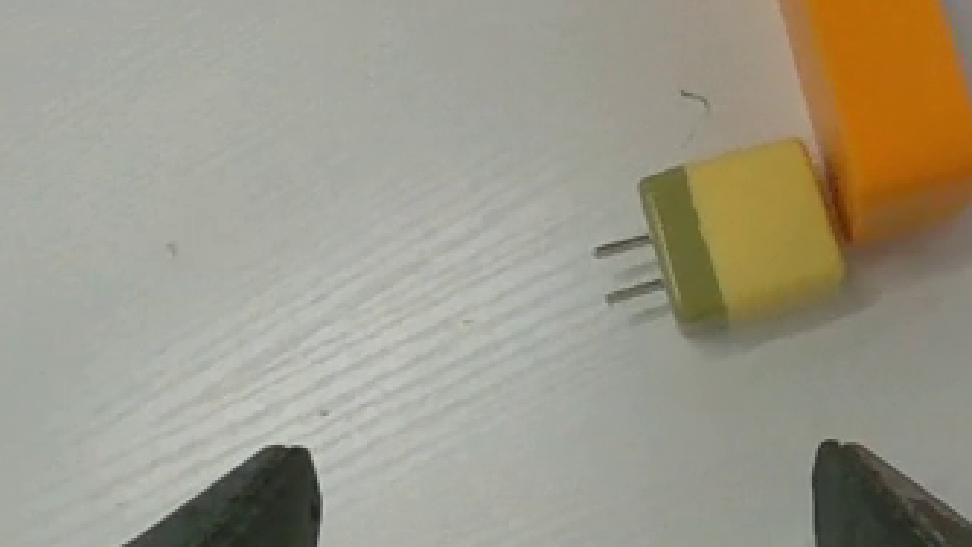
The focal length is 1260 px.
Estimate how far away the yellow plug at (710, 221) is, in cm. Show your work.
Physical size: about 4.2 cm
Edge pixels: (695, 165), (738, 325)
Apparent size = sqrt((738 - 695)^2 + (325 - 165)^2) = 166 px
Distance from the camera = focal length * physical size / apparent size = 1260 * 4.2 / 166 = 31.9 cm
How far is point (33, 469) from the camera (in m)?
0.366
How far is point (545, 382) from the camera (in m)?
0.347
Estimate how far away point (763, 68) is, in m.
0.355
